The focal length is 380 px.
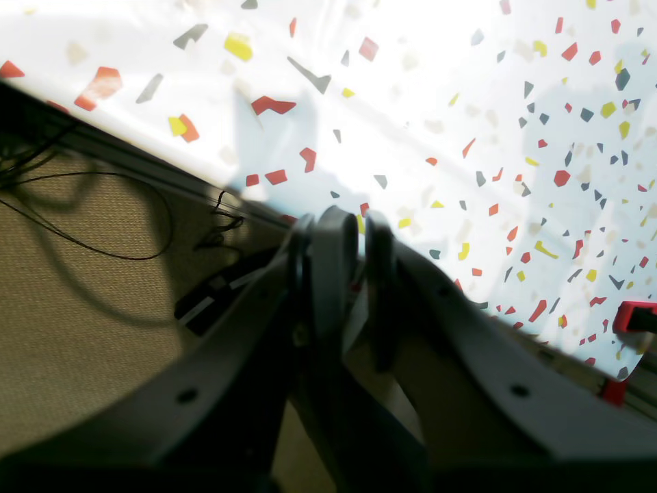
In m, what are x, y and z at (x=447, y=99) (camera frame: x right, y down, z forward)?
(0.070, -0.086, 0.215)

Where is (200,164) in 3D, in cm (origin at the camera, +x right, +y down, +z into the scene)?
(-6.2, -4.0, 18.6)

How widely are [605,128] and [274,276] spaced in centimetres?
28.8

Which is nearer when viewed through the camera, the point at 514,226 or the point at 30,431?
the point at 514,226

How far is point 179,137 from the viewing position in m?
0.18

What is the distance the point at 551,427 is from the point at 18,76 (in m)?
0.21

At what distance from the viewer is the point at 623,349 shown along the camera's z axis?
331 mm

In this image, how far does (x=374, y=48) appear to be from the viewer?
19.6cm

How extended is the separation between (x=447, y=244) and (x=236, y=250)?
794 millimetres

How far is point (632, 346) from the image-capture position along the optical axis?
333 mm

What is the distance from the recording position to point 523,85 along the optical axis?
0.23 meters

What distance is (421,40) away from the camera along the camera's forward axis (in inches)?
7.97

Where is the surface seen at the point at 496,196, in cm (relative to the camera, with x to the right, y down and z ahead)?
(11.2, -3.3, 24.4)

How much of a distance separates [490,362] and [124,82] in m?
0.18

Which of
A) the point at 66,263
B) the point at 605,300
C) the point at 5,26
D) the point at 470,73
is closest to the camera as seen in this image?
the point at 5,26

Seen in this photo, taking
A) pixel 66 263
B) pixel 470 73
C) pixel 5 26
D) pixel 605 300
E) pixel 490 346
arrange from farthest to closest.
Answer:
pixel 66 263 → pixel 605 300 → pixel 470 73 → pixel 5 26 → pixel 490 346

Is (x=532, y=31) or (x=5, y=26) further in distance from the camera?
(x=532, y=31)

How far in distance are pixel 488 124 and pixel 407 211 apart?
7.5 centimetres

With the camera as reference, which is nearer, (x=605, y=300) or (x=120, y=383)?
(x=605, y=300)

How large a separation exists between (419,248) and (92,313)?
0.92 meters

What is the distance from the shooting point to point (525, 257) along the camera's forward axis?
0.27 m

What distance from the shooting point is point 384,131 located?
0.685ft

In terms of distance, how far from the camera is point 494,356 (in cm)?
6.1
